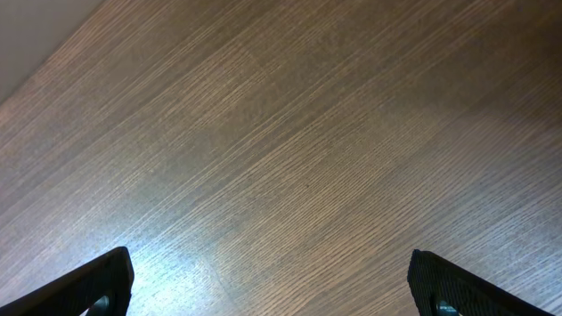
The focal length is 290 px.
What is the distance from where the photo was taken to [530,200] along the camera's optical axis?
25.5 cm

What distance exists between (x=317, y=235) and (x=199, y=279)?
13.0cm

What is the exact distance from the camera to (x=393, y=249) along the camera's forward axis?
0.27 meters

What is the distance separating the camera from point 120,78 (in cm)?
31.3

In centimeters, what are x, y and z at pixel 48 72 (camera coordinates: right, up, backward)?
(-26.8, 9.9, -32.6)

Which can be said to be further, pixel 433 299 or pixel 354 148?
pixel 354 148

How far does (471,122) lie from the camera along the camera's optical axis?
0.26 meters

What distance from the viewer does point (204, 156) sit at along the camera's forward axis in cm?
29.8

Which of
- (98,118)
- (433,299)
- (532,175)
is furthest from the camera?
(98,118)

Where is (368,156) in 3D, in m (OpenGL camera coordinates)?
(0.083, 0.002, -0.275)

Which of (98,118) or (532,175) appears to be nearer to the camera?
(532,175)

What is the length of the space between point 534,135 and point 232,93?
282mm

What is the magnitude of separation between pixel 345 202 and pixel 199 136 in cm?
16.1

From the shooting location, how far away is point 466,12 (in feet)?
0.87

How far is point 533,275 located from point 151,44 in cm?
42.9

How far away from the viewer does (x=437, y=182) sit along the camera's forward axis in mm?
266

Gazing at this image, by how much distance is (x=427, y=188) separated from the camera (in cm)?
26.7

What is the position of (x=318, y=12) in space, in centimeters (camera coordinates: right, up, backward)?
(3.7, 14.4, -28.4)

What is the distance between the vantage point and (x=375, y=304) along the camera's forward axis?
27.2 centimetres

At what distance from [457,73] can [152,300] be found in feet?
1.24

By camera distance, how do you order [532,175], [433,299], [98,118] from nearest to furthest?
[433,299] → [532,175] → [98,118]

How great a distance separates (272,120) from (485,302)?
0.792 feet

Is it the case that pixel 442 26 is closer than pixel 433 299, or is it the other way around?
pixel 433 299
